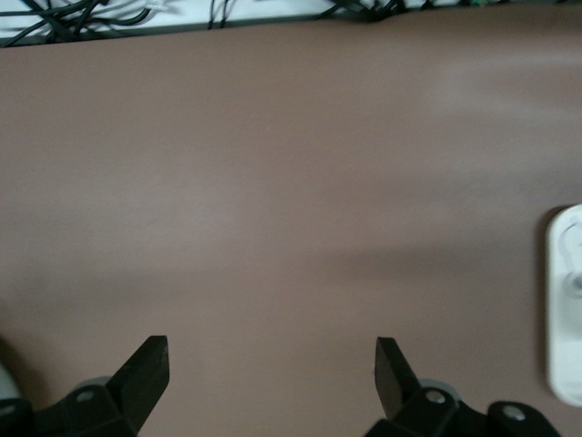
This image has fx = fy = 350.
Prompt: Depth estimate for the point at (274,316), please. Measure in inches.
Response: 16.1

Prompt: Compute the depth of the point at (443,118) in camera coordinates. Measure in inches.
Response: 15.3

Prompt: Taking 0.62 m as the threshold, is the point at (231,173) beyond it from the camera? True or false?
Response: false

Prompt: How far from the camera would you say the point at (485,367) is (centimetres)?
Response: 40.1

